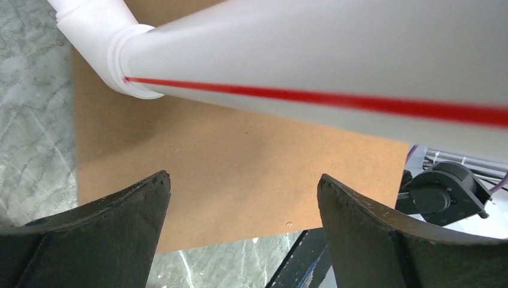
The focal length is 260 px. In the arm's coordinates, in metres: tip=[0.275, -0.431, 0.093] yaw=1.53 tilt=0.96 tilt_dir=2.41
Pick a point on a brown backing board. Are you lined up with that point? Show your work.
Brown backing board: pixel (245, 160)
Spot straight below the gripper: (184, 153)
Error right in the picture ≈ 0.055 m
Error up in the picture ≈ -0.013 m
Picture right, in the arm's axes = (cos(yaw), sin(yaw)) = (cos(1.53), sin(1.53)) = (0.041, 0.999)
Picture up, in the arm's axes = (-sin(yaw), cos(yaw)) = (-0.999, 0.041)
Move = error right · picture right + error up · picture up = 0.055 · (0.041, 0.999) + (-0.013) · (-0.999, 0.041) = (0.015, 0.054) m
New position = tip + move = (0.275, -0.431) + (0.015, 0.054) = (0.290, -0.377) m
Length of the move = √(0.015² + 0.054²) = 0.056 m
Lined up (within 0.02 m)? 0.056 ≥ 0.02, so no
